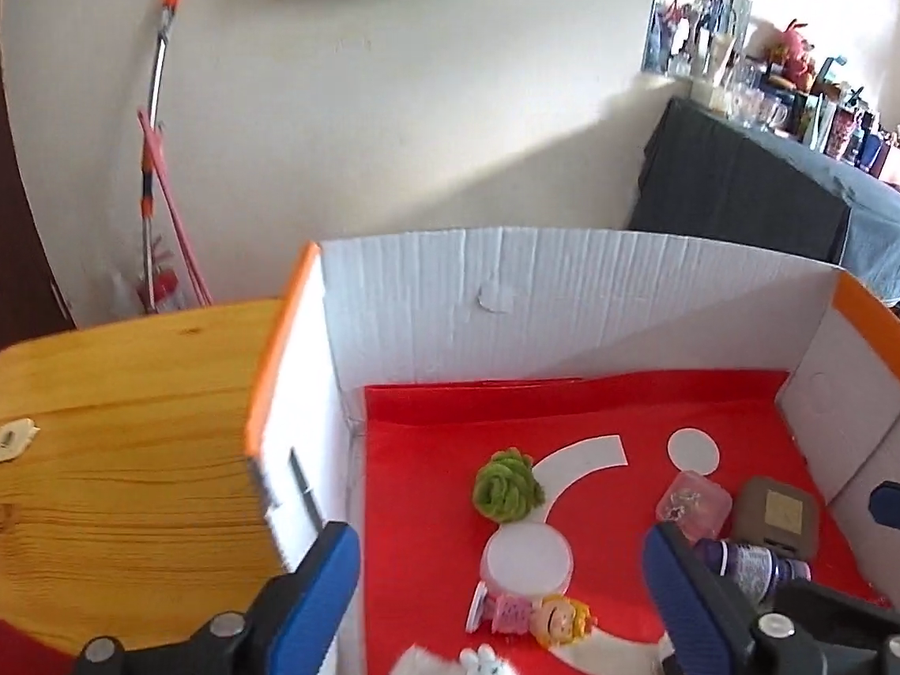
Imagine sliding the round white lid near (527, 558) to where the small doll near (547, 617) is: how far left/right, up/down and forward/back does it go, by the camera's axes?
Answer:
Right: 0.7 cm; down: 1.9 cm; back: 2.2 cm
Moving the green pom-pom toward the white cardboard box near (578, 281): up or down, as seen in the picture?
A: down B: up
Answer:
B
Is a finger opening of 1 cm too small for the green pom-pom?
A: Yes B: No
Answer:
A
